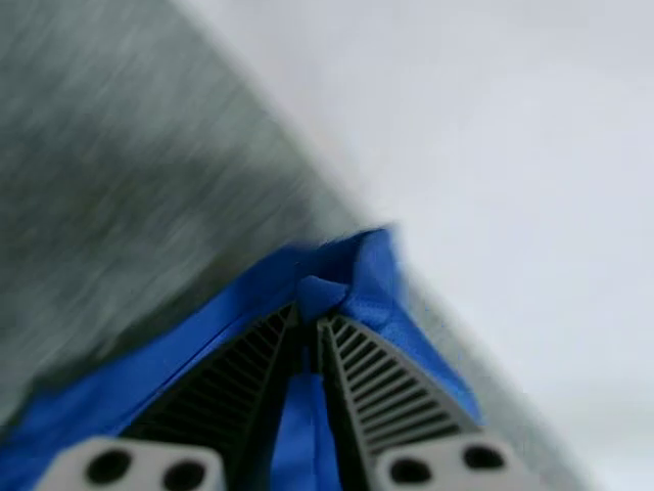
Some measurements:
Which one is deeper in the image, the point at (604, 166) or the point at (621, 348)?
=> the point at (621, 348)
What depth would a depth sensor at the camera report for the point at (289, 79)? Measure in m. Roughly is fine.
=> about 0.24 m
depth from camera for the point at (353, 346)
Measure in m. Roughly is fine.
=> about 0.11 m
